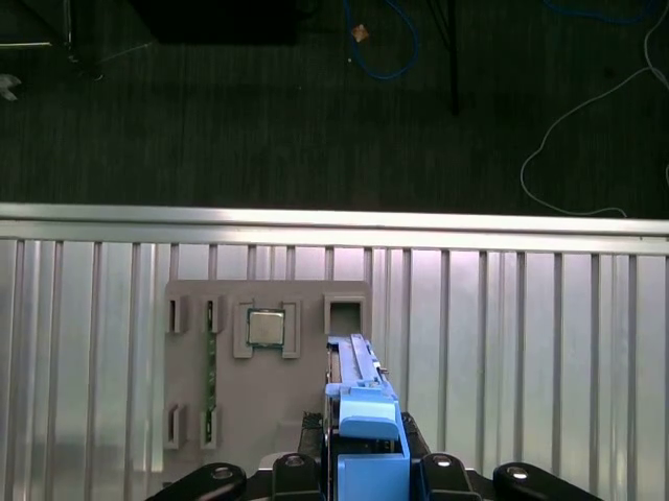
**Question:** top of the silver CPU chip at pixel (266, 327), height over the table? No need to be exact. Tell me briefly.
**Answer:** It reaches 2 cm.

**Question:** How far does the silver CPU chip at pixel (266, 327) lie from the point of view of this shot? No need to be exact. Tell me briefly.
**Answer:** Around 40 cm.

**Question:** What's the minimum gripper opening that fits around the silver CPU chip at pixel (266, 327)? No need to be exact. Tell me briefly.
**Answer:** I'd estimate 3 cm.

